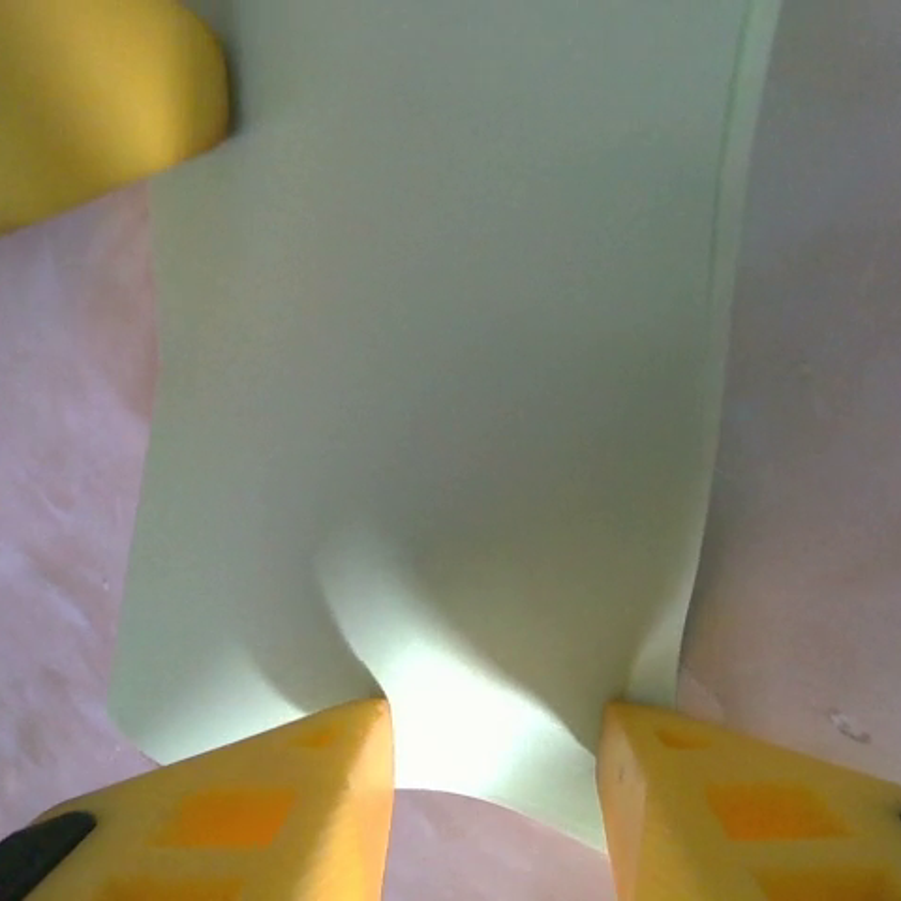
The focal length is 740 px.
**Please state the horizontal and vertical adjustment that aligns the gripper's axis with the light green paper seen at (445,276).
A) left: 0.7cm, then down: 5.3cm B) left: 0.7cm, then up: 5.3cm**
B)

**How far ahead, along the approach direction, is the light green paper seen at (445,276) from the gripper fingers?
A) 3.3cm B) 4.9cm C) 2.2cm**
C)

